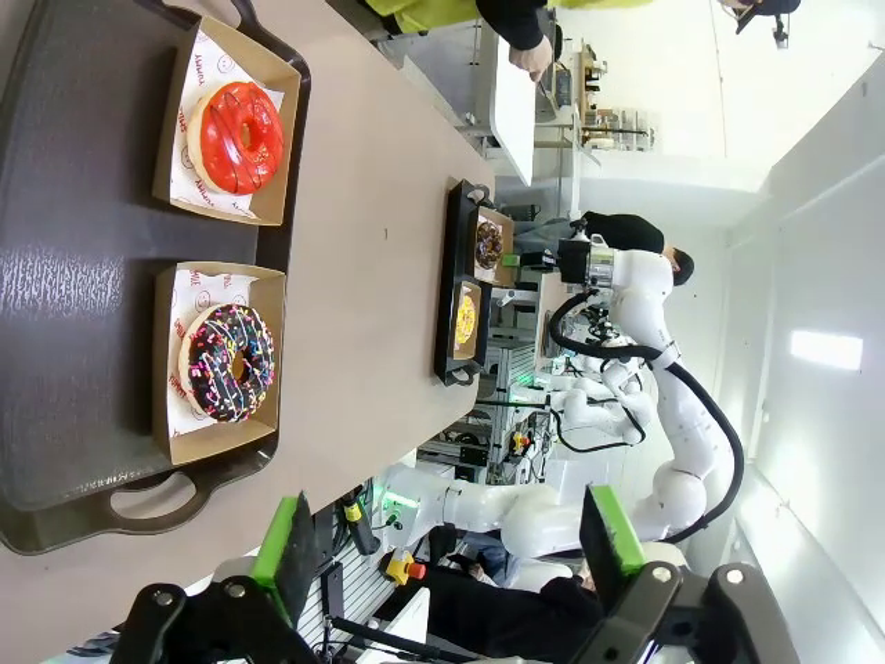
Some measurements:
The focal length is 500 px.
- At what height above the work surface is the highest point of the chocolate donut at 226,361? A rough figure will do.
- 0.04 m
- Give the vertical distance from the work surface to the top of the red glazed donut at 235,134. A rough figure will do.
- 0.04 m
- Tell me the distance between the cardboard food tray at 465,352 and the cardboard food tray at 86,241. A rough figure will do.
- 0.80 m
